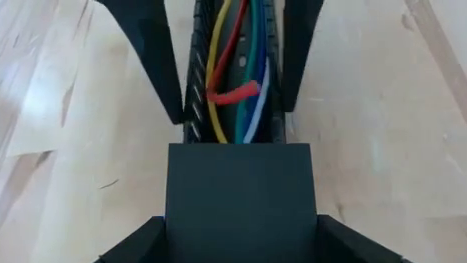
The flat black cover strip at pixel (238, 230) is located 13 millimeters from the end effector's fingertips.
